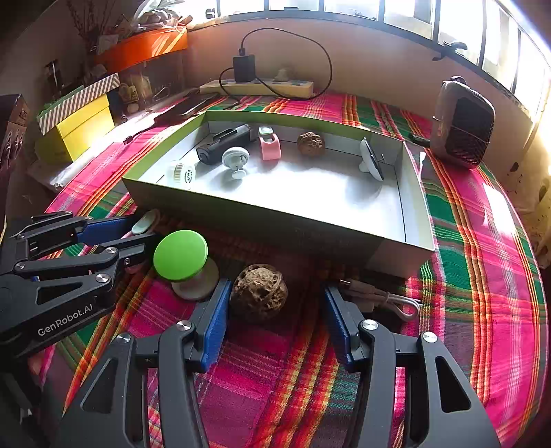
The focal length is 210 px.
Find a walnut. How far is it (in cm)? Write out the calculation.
Position in the image: (259, 292)
Endpoints: (234, 281), (284, 305)
Size in the image = √((284 − 234)² + (305 − 281)²) = 55 px
Real size ≈ 2.9 cm
Distance = focal length × real size ÷ size in the image = 210 × 2.9 ÷ 55 = 11.1 cm
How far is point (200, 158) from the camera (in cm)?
20.7
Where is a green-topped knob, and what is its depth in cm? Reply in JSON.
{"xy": [181, 255], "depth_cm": 10.8}
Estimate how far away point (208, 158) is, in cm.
19.4
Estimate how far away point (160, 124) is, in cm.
30.1
